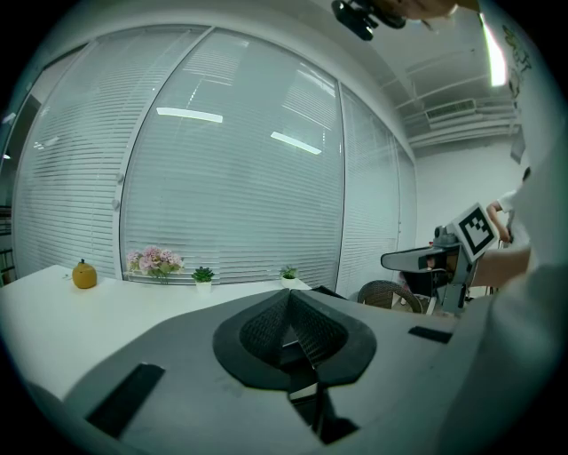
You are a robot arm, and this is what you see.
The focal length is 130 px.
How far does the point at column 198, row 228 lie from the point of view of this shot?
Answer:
43.7cm
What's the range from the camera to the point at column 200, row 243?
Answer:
44.1cm
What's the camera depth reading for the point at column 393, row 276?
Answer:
126.0cm
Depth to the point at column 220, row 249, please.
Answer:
47.7cm
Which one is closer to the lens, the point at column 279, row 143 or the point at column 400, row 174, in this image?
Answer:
the point at column 279, row 143
